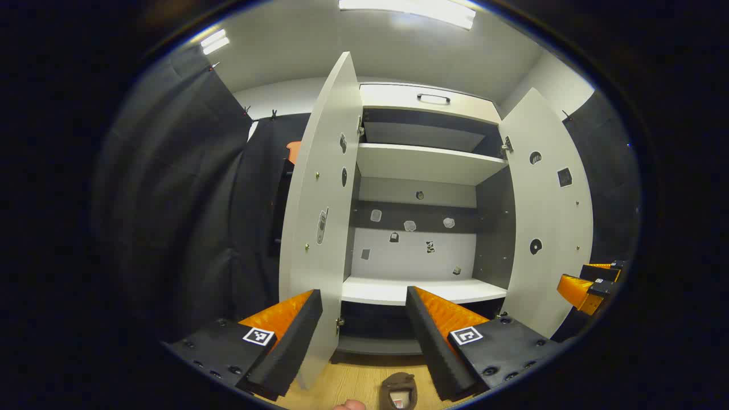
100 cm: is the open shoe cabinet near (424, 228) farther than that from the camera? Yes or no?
No

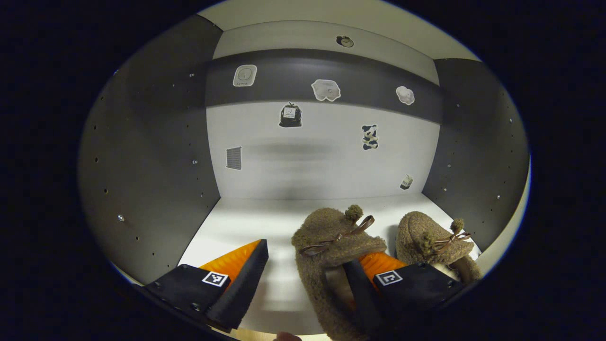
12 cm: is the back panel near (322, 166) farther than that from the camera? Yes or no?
Yes

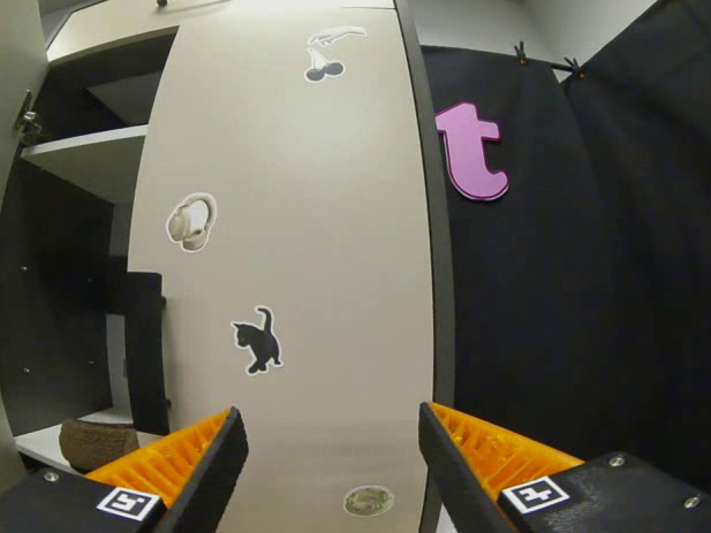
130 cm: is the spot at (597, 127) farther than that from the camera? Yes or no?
No

